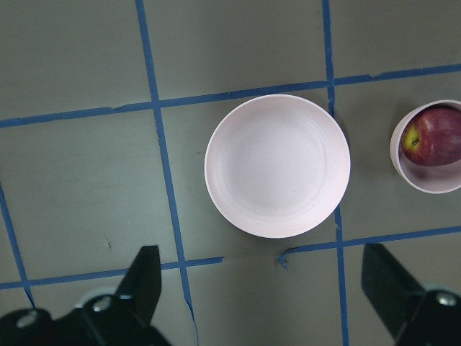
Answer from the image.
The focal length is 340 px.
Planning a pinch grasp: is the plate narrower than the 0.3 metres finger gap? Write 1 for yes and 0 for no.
1
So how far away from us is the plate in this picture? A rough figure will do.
about 0.48 metres
